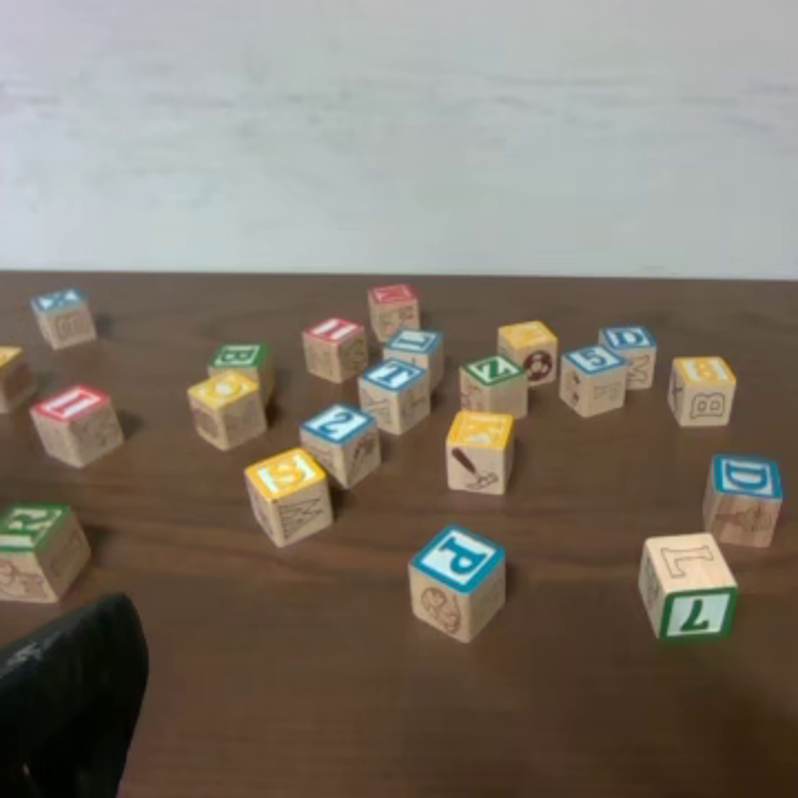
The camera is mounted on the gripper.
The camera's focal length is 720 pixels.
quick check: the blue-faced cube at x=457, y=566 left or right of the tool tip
Compared with the jaws, the blue-faced cube at x=457, y=566 is off to the left.

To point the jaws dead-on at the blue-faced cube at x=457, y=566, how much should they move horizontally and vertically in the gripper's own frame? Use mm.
To center the blue-faced cube at x=457, y=566 on the tool axis, the gripper moves 17 mm left and 110 mm down.

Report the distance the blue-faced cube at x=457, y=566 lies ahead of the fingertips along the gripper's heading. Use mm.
The blue-faced cube at x=457, y=566 lies ahead of the gripper tips, along the gripper axis, by 162 mm.

